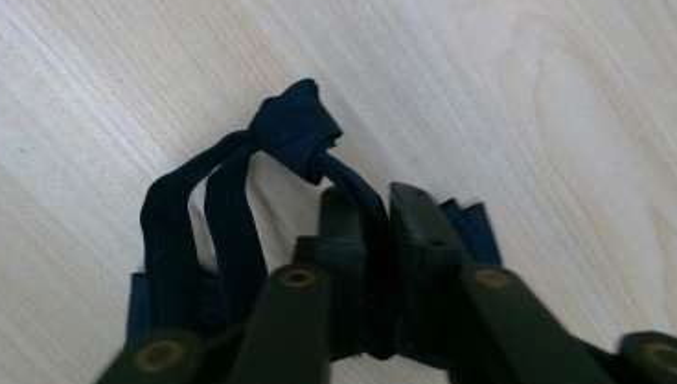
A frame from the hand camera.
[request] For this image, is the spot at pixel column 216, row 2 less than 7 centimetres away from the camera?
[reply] No.
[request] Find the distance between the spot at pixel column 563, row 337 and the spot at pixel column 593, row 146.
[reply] Around 10.4 centimetres.
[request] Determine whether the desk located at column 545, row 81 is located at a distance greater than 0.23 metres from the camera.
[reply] No.
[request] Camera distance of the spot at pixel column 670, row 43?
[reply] It's 13.6 centimetres away.
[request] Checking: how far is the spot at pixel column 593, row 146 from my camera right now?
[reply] Around 13.5 centimetres.
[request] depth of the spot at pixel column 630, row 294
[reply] 14.4 centimetres or so.
